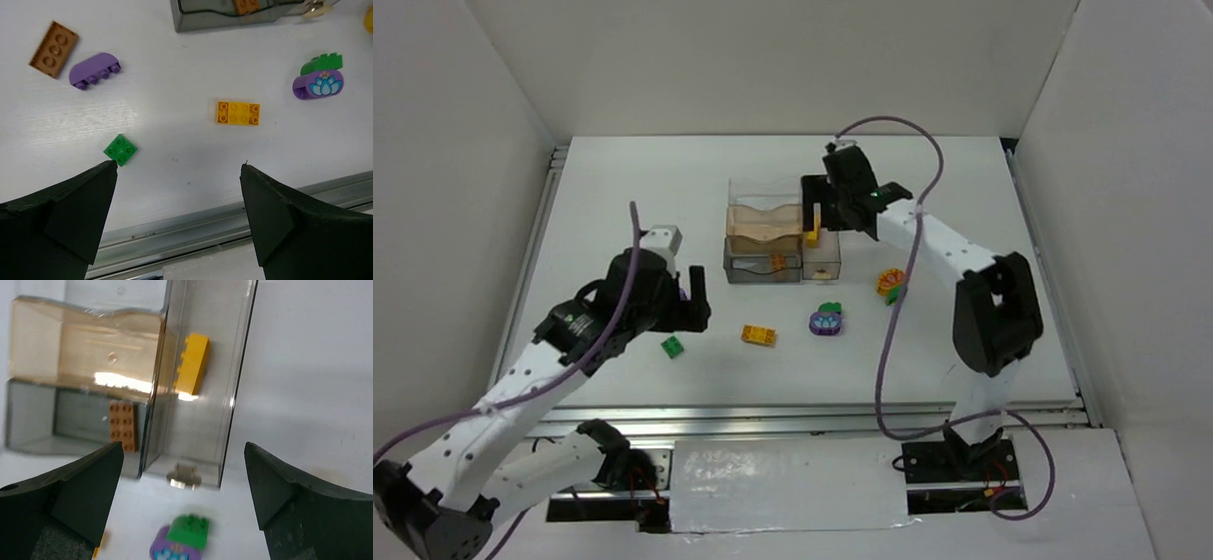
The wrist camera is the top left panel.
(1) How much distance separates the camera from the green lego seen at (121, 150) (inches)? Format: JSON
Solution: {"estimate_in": 11.7}
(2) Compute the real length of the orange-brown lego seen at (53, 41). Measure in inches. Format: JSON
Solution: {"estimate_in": 2.5}
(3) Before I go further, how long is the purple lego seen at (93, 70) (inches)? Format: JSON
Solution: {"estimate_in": 2.4}
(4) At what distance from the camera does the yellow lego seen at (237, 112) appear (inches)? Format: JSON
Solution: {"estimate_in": 12.7}
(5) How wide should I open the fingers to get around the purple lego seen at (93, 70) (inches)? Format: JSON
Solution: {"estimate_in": 1.2}
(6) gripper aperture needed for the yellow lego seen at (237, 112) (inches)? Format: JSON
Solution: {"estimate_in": 1.3}
